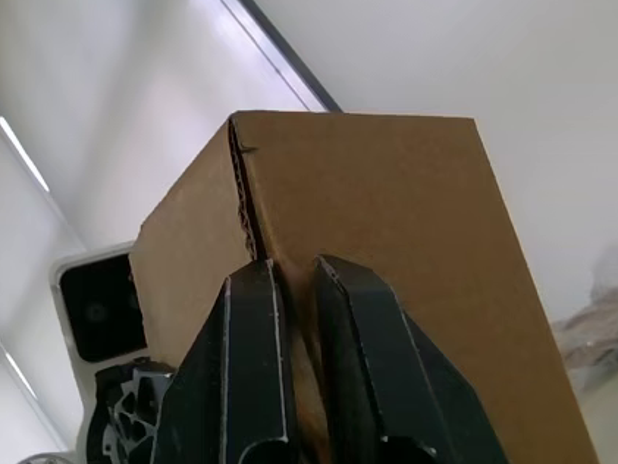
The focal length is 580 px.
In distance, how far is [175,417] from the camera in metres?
0.063

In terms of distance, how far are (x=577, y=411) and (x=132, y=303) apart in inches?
6.36

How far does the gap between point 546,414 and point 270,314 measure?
0.264ft

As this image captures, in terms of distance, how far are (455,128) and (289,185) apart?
0.052 metres

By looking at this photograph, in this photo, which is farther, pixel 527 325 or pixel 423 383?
pixel 527 325

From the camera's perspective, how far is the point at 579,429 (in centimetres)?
12.9

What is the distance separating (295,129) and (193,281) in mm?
42

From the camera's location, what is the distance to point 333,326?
0.079 m

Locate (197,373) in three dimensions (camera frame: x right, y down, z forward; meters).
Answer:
(-0.013, 0.017, 0.067)

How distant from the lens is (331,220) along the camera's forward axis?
0.372 feet

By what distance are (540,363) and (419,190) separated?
0.153ft

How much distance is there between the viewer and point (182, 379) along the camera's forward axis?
67 millimetres

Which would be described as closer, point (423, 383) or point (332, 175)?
point (423, 383)

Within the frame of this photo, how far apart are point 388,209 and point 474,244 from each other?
2.3 centimetres

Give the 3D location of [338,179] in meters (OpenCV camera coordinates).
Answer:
(0.006, -0.011, 0.118)

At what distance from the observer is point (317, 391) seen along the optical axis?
0.088m

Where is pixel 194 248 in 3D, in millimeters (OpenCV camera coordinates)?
(-26, 4, 128)

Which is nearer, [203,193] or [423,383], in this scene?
[423,383]

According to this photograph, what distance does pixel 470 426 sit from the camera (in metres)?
0.064

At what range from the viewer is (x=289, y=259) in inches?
4.10

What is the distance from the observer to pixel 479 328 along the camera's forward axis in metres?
0.124
